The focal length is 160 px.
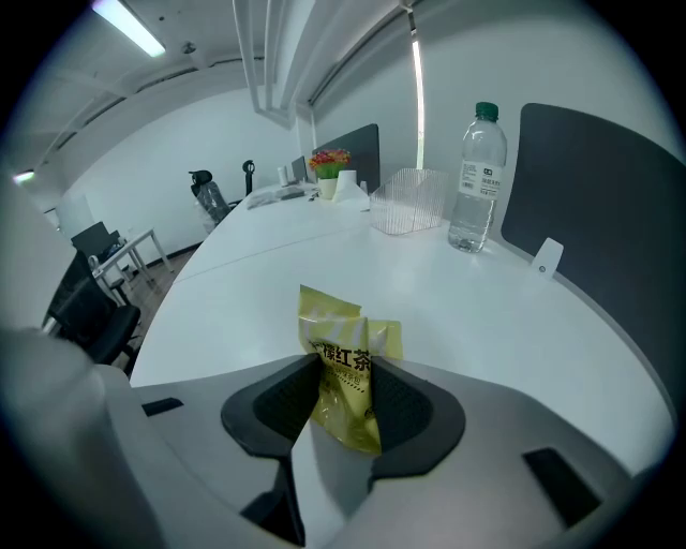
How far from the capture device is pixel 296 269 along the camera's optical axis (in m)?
0.213

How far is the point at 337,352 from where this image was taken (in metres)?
0.096

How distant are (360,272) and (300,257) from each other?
9.8cm

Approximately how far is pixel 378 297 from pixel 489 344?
110 mm

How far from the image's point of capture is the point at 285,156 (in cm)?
226.4

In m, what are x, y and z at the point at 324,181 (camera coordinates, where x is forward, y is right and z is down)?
(0.567, -0.075, -0.371)

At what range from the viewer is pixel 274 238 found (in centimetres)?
31.4

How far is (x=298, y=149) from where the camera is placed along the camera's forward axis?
1.808 meters

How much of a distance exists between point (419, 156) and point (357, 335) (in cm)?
85.1

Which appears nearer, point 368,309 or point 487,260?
point 368,309

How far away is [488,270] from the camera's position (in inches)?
7.00

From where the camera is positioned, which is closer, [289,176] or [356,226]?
[356,226]

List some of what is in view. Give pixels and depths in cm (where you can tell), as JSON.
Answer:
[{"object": "water bottle", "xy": [472, 177]}, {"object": "crumpled yellow tea packet", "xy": [334, 321], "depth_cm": 10.2}]

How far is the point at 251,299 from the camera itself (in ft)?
0.564

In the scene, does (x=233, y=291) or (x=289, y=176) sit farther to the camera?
(x=289, y=176)

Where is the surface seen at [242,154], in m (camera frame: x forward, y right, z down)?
(1.997, -1.632, -1.996)

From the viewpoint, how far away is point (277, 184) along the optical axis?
1.737 metres

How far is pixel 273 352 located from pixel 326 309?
0.200 feet
